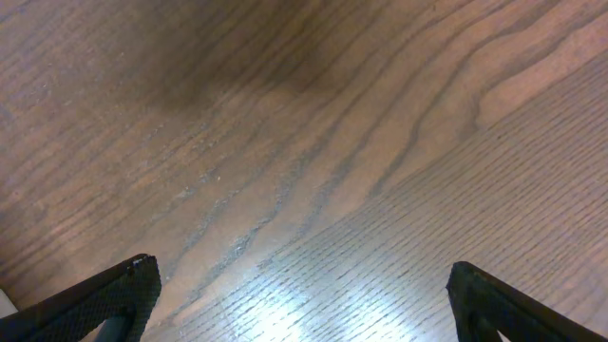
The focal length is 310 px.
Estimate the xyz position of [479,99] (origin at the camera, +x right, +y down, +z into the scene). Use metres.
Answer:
(0.107, -0.042, 0.183)

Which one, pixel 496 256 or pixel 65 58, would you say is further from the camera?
pixel 496 256

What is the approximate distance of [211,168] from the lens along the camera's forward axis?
0.183 meters

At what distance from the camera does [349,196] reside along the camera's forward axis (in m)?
0.187

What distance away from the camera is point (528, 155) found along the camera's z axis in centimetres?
18.8

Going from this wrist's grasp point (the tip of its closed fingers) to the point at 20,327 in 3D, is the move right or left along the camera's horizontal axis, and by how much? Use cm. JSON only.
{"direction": "left", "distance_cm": 5.3}

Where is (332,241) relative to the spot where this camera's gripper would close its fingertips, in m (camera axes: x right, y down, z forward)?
(0.019, 0.010, 0.096)

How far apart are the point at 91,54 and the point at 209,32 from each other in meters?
0.068

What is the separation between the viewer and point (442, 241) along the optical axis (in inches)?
7.58

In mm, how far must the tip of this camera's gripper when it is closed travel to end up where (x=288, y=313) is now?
115

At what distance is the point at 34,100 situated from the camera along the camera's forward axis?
6.88 inches

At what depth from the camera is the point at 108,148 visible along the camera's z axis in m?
0.179

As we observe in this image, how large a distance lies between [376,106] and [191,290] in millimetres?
159

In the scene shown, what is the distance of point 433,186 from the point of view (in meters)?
0.188

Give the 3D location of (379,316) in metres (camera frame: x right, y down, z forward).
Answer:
(0.050, 0.094, 0.197)

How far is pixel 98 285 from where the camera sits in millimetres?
75

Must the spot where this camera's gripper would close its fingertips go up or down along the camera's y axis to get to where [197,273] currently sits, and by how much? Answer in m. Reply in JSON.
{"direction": "down", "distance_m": 0.029}

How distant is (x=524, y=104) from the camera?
18.4 centimetres

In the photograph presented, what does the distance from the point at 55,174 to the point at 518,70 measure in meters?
0.281

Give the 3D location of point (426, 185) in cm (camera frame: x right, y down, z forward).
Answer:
(7.6, 1.0, 18.8)

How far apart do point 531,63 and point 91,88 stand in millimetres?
258

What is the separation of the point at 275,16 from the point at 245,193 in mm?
103

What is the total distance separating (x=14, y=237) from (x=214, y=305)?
126mm
